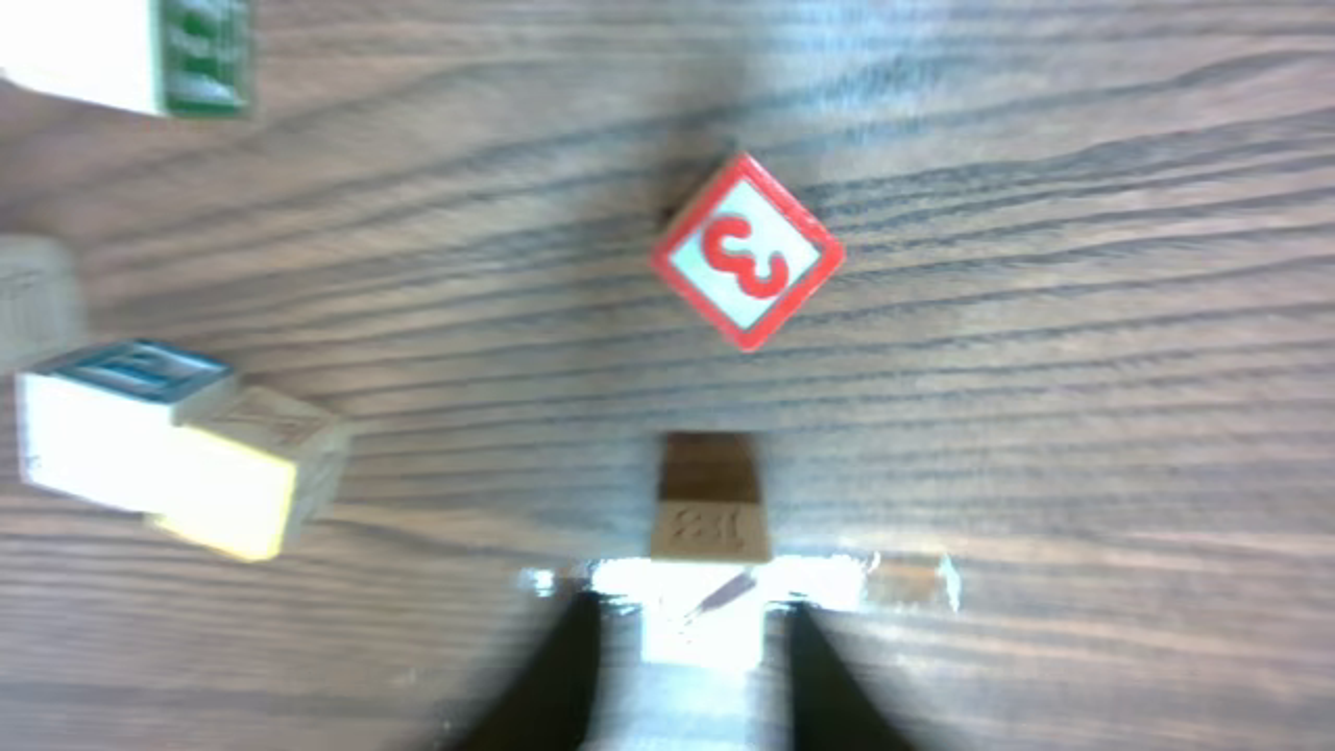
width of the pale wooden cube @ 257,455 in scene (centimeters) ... 4.2
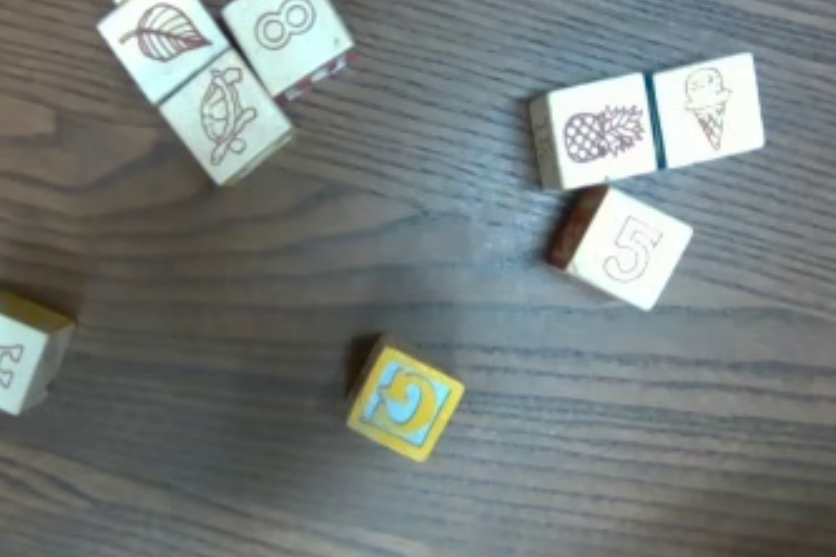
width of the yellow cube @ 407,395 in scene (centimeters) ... 3.2
